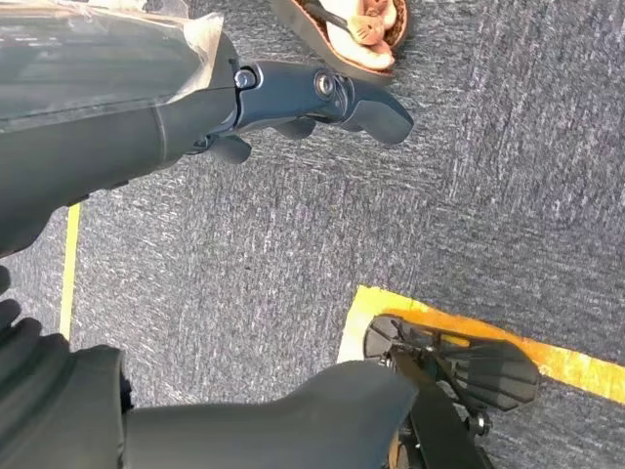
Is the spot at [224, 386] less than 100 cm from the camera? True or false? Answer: True.
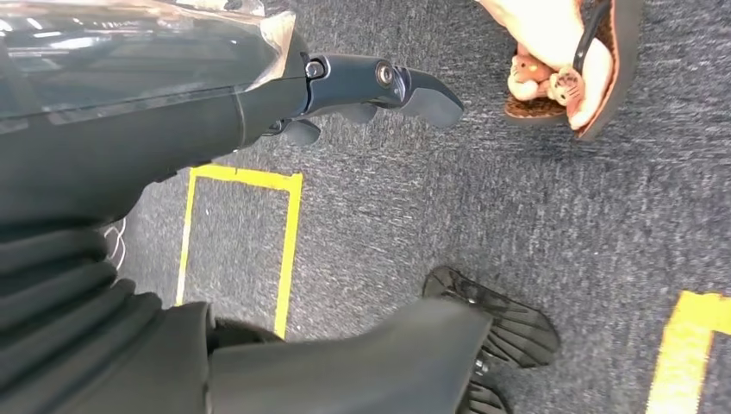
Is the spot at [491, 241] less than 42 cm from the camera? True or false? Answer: False.
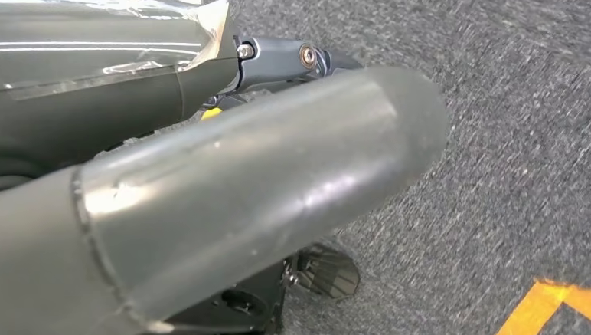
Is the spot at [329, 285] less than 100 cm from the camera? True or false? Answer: True.
